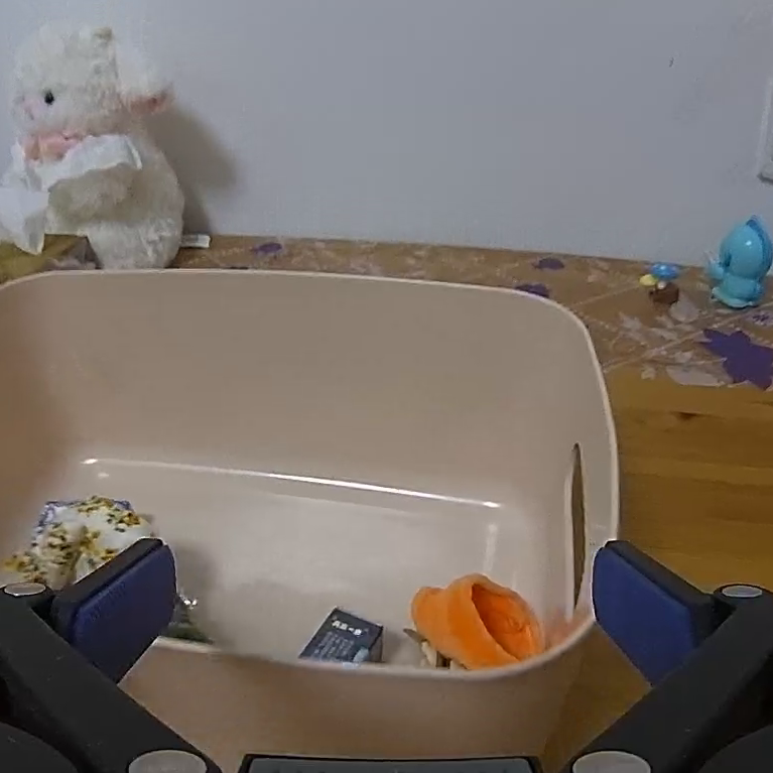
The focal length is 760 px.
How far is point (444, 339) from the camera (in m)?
0.33
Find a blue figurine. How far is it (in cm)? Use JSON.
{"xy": [743, 265], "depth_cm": 51.7}
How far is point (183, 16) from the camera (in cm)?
55.8
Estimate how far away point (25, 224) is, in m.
0.48
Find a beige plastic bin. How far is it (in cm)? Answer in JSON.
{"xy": [299, 315], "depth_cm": 33.4}
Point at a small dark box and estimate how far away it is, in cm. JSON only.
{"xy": [345, 635], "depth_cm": 27.0}
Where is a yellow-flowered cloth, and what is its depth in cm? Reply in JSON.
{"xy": [78, 537], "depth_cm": 26.9}
